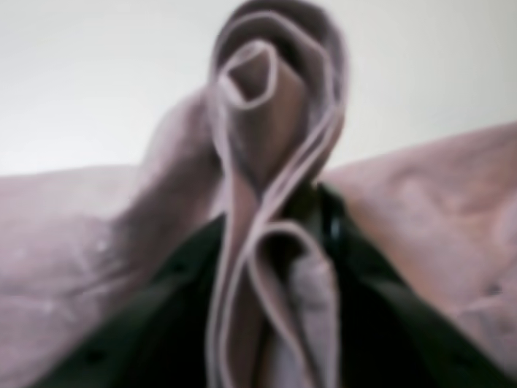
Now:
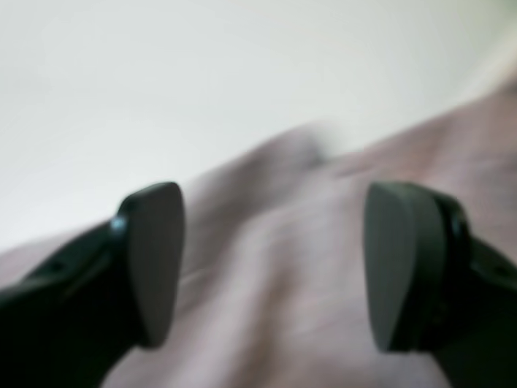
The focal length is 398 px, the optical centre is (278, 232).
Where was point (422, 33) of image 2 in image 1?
[494, 6]
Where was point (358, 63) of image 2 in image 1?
[415, 27]
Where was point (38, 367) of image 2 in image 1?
on the gripper
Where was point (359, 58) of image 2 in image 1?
[416, 21]
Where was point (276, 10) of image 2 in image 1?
out of view
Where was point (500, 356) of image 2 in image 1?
on the gripper
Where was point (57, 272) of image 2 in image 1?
on the gripper
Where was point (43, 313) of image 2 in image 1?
on the gripper
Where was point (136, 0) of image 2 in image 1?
out of view
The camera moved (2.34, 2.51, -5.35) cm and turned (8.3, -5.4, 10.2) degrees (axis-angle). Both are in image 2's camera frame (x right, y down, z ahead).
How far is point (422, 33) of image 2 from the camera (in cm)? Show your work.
Same point in image 1: (494, 6)
Lens distortion: small
With the camera's turn undone = (494, 6) rotated by (-8.3, 5.4, -10.2) degrees = (488, 32)
Parallax in x = 488 − 422 = 66 px
Pixels from centre = 488 − 278 = 210 px
Depth = (focal length × move right − pixels from centre × move ahead) / parallax = (398 × 2.34 − 210 × (-5.35)) / 66 = (931.32 − (-1123.5)) / 66 = 2054.82 / 66 = 31.1 cm
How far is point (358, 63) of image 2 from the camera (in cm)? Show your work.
Same point in image 1: (415, 27)
Lens distortion: small
With the camera's turn undone = (415, 27) rotated by (-8.3, 5.4, -10.2) degrees = (415, 67)
Parallax in x = 415 − 358 = 57 px
Pixels from centre = 415 − 278 = 137 px
Depth = (focal length × move right − pixels from centre × move ahead) / parallax = (398 × 2.34 − 137 × (-5.35)) / 57 = (931.32 − (-732.95)) / 57 = 1664.27 / 57 = 29.2 cm
